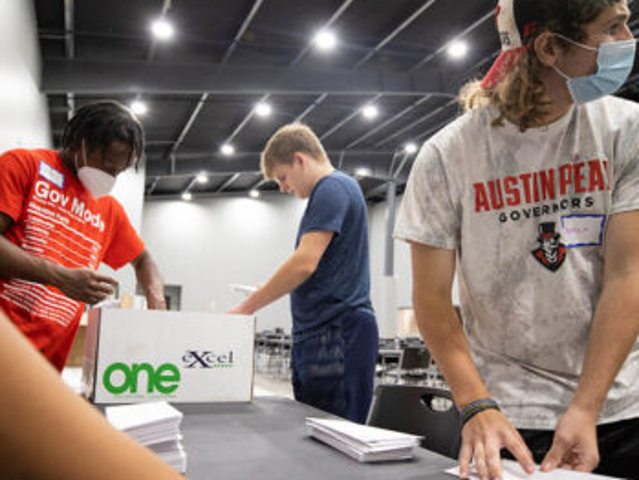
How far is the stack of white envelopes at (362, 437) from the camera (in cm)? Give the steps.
Edge pixels: (305, 430), (416, 453)
Real span ≈ 21.9 cm
Span in the image = √((416 − 305)² + (453 − 430)²) = 113 px
Focal length ≈ 590 px
Depth = focal length × real span ÷ span in the image = 590 × 21.9 ÷ 113 = 114.3 cm
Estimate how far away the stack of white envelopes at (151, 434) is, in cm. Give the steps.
Edge pixels: (104, 408), (187, 467)
Real span ≈ 16.7 cm
Span in the image = √((187 − 104)² + (467 − 408)²) = 102 px
Depth = focal length × real span ÷ span in the image = 590 × 16.7 ÷ 102 = 96.6 cm
